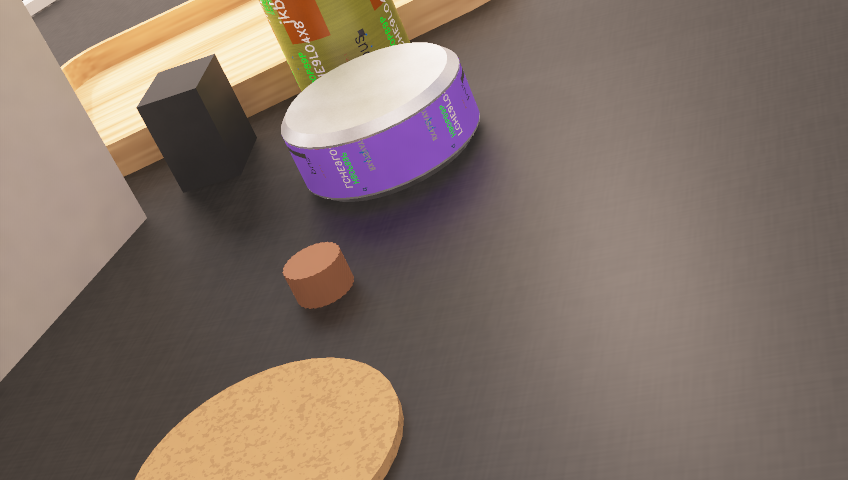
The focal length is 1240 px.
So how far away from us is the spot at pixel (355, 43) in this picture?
59.9 cm
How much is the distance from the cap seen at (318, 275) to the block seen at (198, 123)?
15.9 cm
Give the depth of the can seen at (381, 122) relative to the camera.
51.3 cm
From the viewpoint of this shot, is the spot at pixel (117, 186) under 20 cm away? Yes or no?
no
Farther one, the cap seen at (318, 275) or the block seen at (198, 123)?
the block
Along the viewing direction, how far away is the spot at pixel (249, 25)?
79.5 cm
